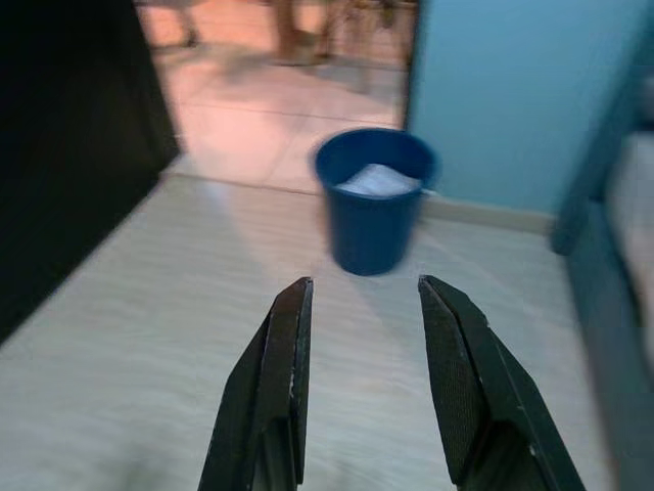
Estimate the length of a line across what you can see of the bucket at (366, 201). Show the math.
Physical size ≈ 20.1 cm
Edges: (329, 209), (423, 191)
Size in the image = √((423 - 329)² + (209 - 191)²) = 96 px
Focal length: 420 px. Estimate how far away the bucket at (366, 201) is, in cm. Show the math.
Distance from the camera = focal length · physical size / size in the image = 420 · 20.1 / 96 = 87.9 cm
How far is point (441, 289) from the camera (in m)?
0.095
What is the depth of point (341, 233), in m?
0.945
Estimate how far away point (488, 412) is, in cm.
6.7
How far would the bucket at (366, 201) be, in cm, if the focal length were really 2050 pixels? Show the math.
Distance from the camera = focal length · physical size / size in the image = 2050 · 20.1 / 96 = 429.2 cm
